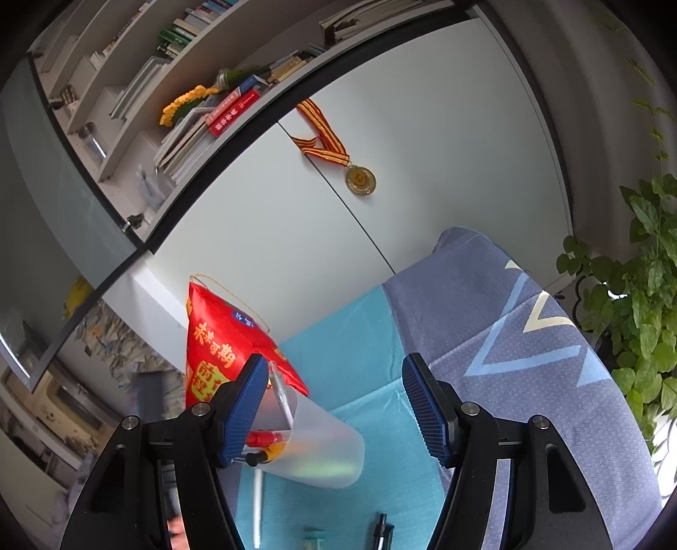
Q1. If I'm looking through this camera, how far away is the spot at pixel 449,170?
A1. About 18.5 inches.

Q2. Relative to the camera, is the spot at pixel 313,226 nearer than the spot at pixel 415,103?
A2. No.

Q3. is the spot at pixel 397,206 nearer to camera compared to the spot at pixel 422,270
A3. No.

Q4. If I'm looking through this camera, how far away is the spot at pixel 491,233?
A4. About 21.4 inches.

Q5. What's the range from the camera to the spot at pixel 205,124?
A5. About 17.5 inches.

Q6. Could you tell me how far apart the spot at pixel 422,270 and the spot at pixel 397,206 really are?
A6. About 9.1 inches.

